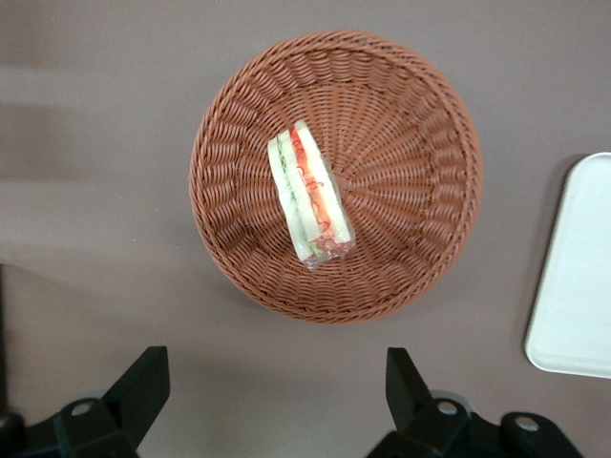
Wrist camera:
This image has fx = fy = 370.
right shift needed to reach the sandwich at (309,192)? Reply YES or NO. YES
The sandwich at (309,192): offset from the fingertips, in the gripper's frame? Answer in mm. 15 mm to the right / 61 mm up / 177 mm forward
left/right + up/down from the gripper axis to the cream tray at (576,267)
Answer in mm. 329 mm to the right / 32 mm down
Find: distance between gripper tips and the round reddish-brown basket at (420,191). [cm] 30 cm
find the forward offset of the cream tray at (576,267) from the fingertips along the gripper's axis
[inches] 10 in
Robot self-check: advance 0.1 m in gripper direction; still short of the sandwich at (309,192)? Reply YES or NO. YES
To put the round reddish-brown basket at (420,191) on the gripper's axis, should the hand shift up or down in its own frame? up
